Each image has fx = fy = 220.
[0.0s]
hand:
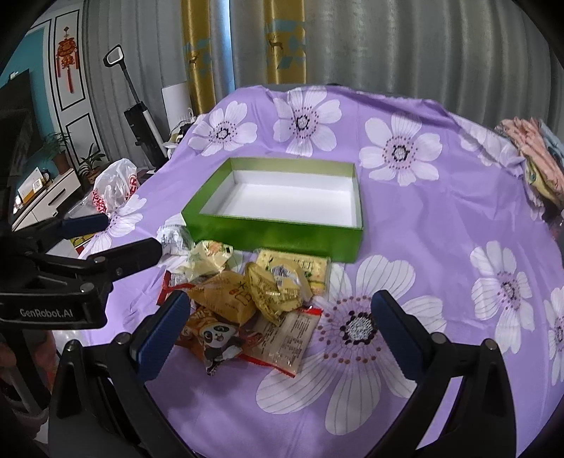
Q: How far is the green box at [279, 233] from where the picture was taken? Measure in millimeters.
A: It's 293 millimeters away.
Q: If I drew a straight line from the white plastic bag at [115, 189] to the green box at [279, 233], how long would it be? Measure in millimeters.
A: Looks like 811 millimeters.
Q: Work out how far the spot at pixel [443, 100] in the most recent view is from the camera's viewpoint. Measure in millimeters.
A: Looks like 650 millimeters.
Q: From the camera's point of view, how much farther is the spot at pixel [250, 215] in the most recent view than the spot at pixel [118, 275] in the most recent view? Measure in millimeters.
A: The gap is 317 millimeters.
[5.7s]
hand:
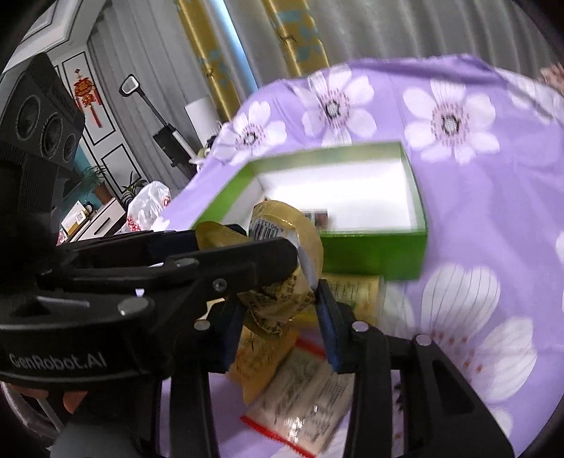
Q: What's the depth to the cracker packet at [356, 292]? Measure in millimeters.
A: The depth is 183 millimeters.
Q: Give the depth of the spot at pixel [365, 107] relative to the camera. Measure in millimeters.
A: That's 433 millimeters.
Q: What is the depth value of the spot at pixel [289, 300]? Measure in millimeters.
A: 96 millimeters or so.
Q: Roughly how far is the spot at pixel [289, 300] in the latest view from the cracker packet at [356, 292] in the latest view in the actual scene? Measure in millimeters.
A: Roughly 111 millimeters in a straight line.
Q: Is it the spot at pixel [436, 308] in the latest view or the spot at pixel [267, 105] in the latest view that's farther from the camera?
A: I think the spot at pixel [267, 105] in the latest view.
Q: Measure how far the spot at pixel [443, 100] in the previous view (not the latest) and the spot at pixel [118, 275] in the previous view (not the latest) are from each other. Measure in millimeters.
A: It's about 1172 millimeters.
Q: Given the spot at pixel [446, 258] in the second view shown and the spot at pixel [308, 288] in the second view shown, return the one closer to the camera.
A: Closer: the spot at pixel [308, 288] in the second view shown
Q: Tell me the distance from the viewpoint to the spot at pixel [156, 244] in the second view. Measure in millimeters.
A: That's 106 millimeters.
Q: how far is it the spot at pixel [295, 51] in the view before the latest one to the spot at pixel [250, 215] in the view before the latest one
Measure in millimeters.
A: It's about 924 millimeters.
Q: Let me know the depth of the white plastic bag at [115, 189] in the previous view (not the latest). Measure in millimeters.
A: Its depth is about 684 millimeters.
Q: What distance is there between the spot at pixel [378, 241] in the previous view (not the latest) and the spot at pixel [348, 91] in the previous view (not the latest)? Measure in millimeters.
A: Looks like 438 millimeters.
